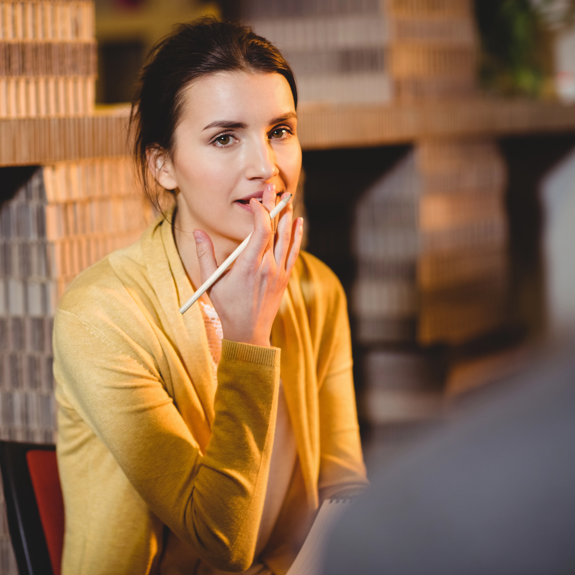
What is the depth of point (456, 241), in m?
3.05
